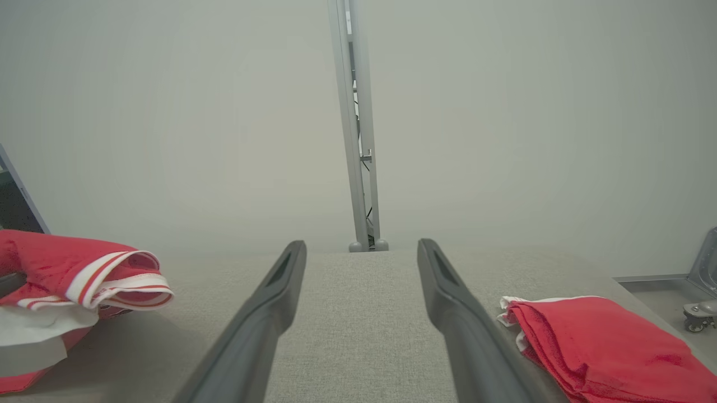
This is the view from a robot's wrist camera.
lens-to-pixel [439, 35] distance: 59.2 cm
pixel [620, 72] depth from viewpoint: 58.6 cm
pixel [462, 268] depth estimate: 43.4 cm
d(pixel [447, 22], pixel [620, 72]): 40.5 cm
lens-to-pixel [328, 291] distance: 40.1 cm
